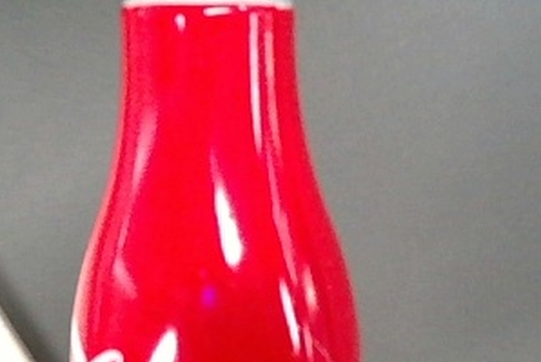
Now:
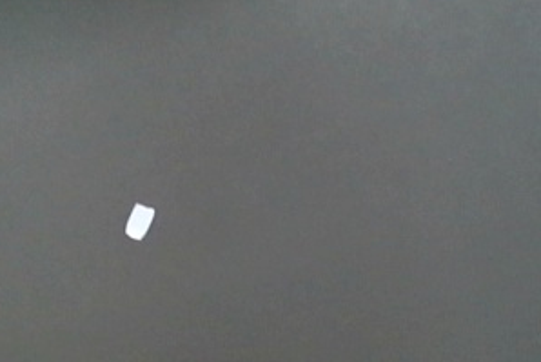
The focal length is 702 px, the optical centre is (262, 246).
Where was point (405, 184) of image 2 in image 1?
out of view
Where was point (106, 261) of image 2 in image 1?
out of view
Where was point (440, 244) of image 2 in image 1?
out of view
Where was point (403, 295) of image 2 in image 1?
out of view
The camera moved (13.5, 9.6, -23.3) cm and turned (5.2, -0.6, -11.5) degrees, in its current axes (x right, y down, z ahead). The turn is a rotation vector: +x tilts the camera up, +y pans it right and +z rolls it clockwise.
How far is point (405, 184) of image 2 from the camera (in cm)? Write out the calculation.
Same point in image 1: out of view, so can't triangulate
Estimated depth ~ 59.0 cm
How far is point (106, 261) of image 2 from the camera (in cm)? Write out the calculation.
Same point in image 1: out of view, so can't triangulate
Estimated depth ~ 60.7 cm
